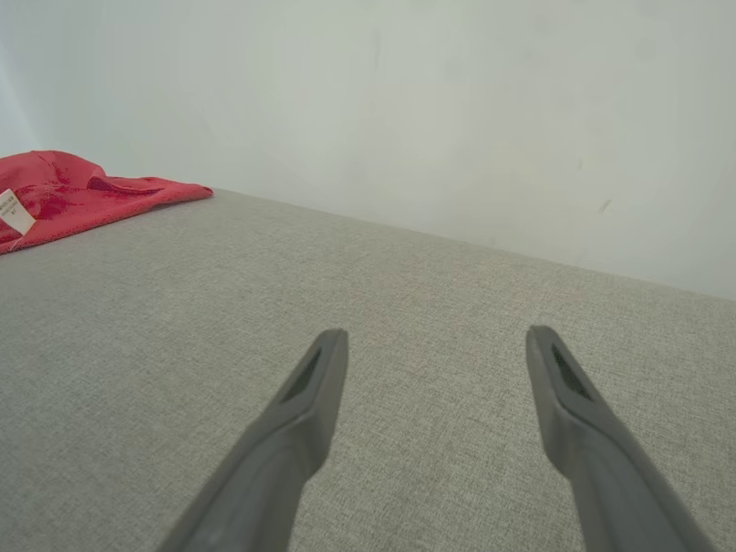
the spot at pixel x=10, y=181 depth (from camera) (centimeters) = 44.3
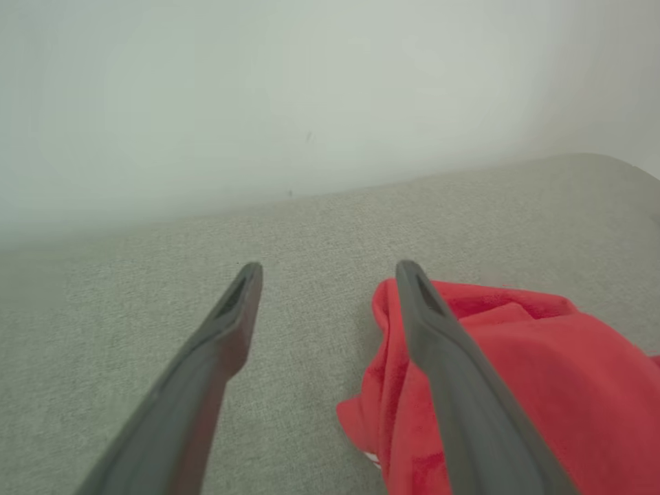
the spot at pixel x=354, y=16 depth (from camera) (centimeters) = 38.8
